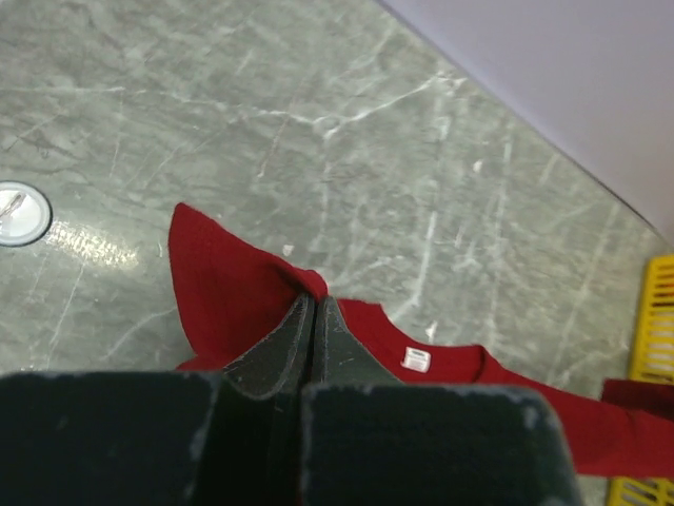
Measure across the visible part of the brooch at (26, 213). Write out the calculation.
Physical span ≈ 4.1 cm
Opposite edges: (26, 183), (26, 245)
Span in the image = 245 − 183 = 62 px
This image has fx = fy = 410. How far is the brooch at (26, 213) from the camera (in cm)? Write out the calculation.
Depth = focal length × physical span ÷ span in the image = 410 × 4.1 ÷ 62 = 27.1 cm
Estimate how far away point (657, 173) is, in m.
0.53
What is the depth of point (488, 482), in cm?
2.9
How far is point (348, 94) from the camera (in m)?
0.40
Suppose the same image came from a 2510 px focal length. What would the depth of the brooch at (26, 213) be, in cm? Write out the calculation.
Depth = focal length × physical span ÷ span in the image = 2510 × 4.1 ÷ 62 = 166.0 cm
